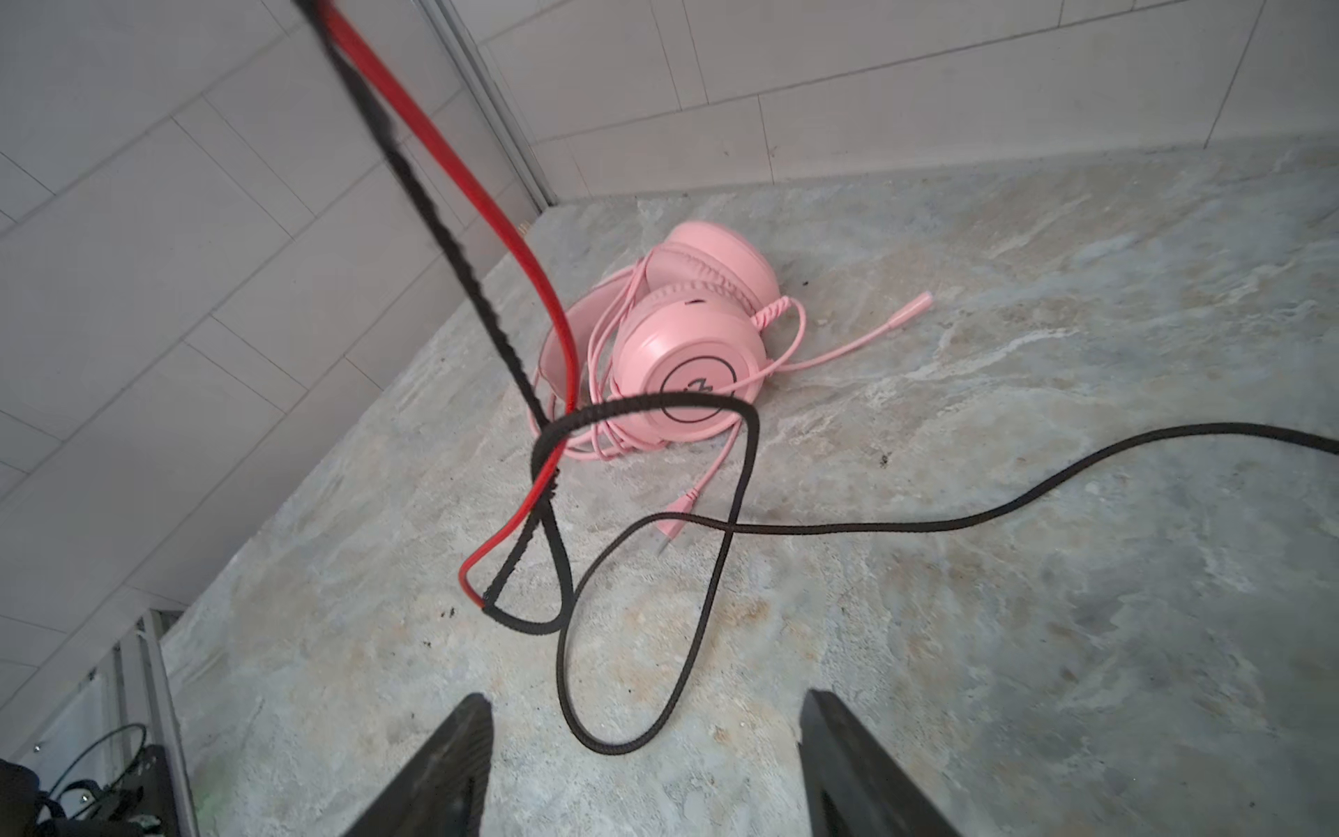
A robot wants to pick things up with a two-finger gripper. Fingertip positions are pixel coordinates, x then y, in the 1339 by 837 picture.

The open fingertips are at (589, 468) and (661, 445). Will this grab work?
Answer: No

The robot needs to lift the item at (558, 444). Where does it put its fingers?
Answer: [[614, 435], [633, 490]]

